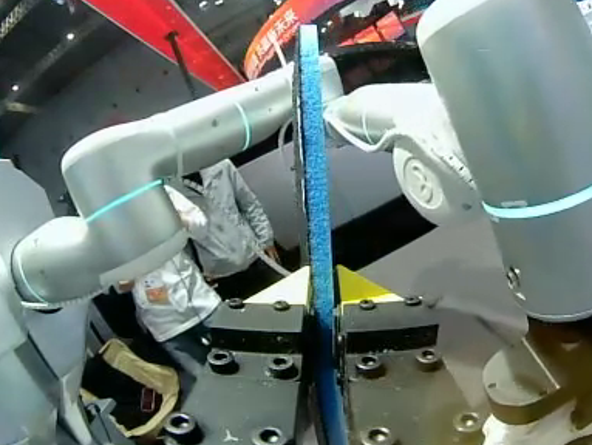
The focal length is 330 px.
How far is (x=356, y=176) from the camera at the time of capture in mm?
2663

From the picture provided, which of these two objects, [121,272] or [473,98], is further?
[121,272]

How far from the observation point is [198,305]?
1415 millimetres

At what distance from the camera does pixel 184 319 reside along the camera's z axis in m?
1.374

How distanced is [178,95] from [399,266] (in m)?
6.153

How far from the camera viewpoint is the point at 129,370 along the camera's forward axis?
5.765 feet

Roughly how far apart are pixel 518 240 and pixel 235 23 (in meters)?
7.197

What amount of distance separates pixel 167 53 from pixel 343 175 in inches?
202.64

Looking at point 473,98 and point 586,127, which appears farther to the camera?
point 473,98

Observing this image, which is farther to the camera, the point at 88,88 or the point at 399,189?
the point at 88,88

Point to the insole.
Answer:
[319,244]

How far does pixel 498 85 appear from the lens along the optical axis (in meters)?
0.111

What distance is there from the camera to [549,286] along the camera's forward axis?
0.433 ft

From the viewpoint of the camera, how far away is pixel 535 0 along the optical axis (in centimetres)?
8.5

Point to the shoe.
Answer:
[546, 431]

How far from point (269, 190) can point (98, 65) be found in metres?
5.546

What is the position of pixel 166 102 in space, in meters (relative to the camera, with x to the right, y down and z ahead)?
(-2.618, -2.238, 5.817)

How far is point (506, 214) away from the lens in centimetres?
14.0

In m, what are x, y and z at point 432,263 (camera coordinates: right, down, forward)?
(0.353, 0.120, 0.815)
